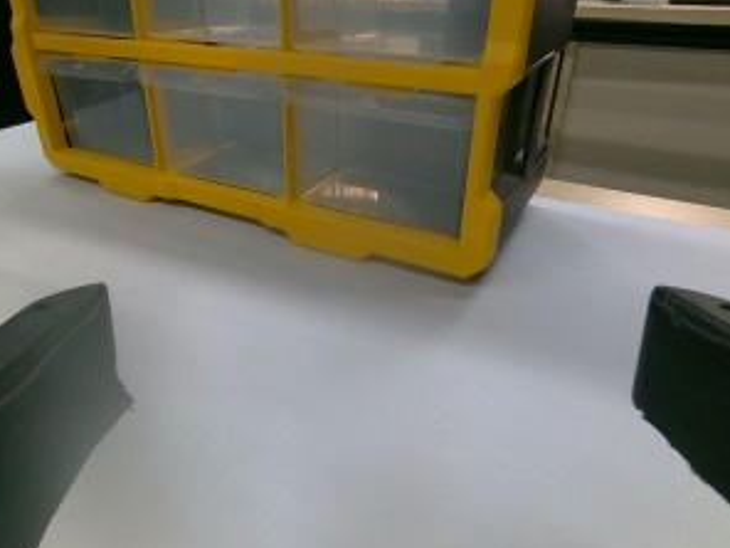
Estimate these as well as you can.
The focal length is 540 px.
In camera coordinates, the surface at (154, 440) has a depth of 21.0 cm.
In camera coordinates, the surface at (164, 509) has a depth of 18.4 cm.
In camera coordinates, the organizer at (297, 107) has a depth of 32.5 cm.
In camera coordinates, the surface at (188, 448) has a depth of 20.8 cm.
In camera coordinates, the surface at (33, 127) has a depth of 58.6 cm.
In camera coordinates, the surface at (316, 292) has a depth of 30.6 cm.
